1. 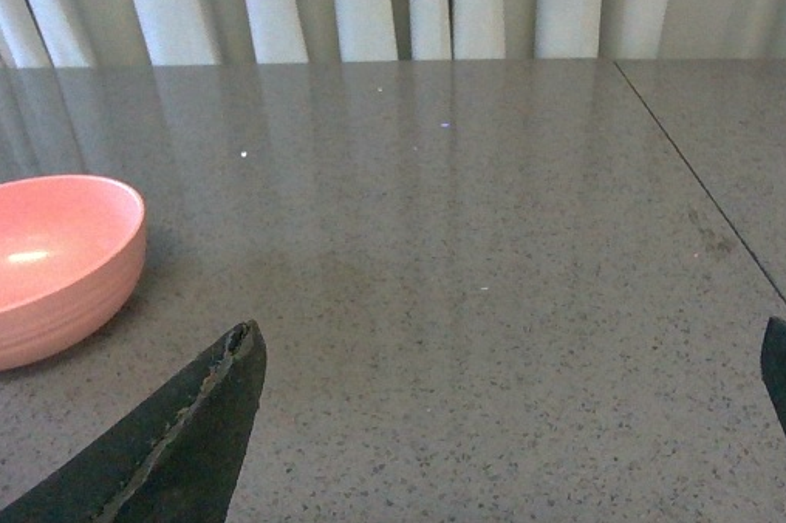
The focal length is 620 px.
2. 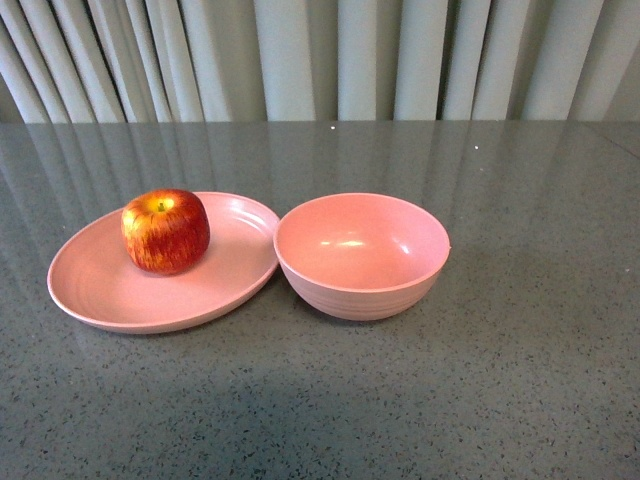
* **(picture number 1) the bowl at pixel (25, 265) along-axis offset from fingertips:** 8.5in.
